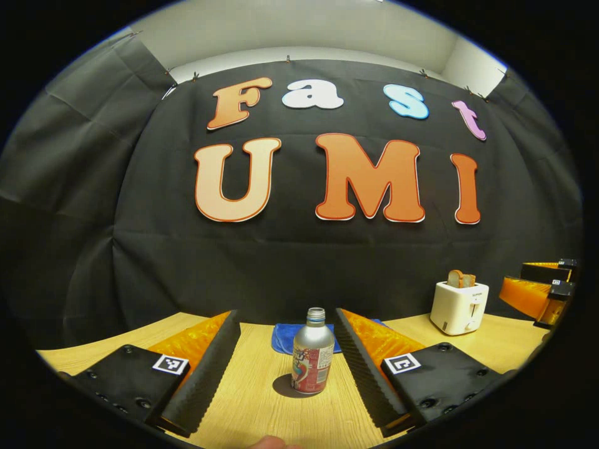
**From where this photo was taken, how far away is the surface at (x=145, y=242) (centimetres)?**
54

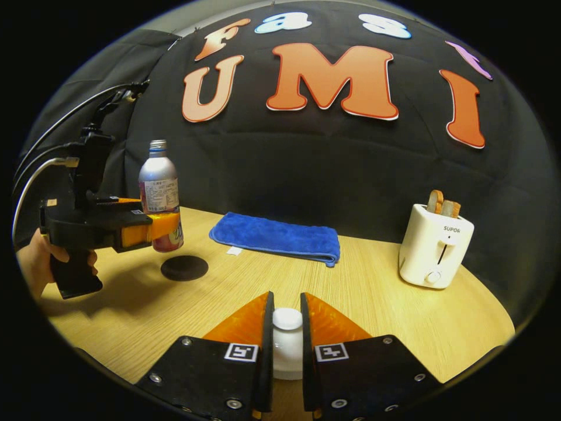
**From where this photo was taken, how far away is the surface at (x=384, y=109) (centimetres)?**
39

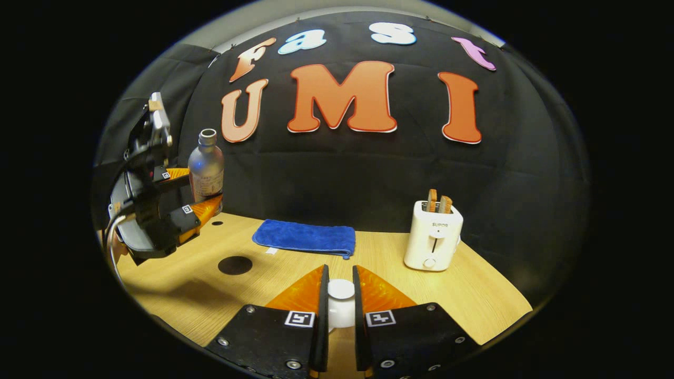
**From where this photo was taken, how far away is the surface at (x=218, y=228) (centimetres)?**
58

